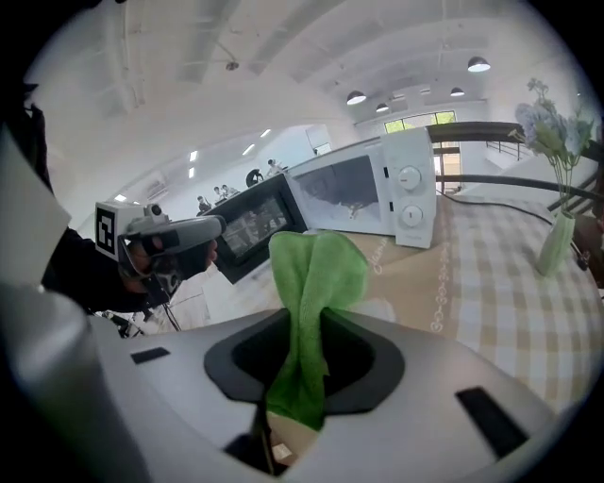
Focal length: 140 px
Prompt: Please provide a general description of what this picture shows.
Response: A gripper holds a green cloth in front of a white microwave with its door open, on a table with a checked covering and a vase of flowers, while another hand-held device is visible on the left.

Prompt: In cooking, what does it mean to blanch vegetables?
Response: It means to boil them briefly and then cool them quickly in cold water.

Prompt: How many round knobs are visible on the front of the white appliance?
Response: There are two round knobs.

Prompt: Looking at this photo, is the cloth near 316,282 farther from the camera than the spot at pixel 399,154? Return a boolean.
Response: False

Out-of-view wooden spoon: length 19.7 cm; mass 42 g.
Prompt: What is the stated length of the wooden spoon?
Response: The stated length of the wooden spoon is 19.7 cm.

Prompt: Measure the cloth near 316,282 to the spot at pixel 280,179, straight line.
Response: 43.8 cm

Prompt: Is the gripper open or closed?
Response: The gripper is closed on the item it is holding.

